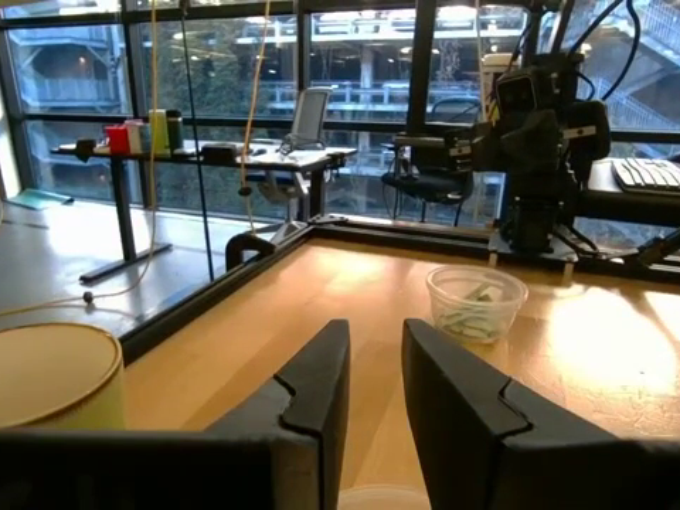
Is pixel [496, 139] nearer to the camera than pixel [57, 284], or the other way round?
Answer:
I'd say pixel [496, 139].
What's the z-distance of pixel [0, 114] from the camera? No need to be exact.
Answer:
Around 408 cm.
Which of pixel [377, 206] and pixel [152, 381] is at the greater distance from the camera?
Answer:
Pixel [377, 206] is deeper.
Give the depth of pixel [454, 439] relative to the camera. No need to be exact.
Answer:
7 cm, roughly.
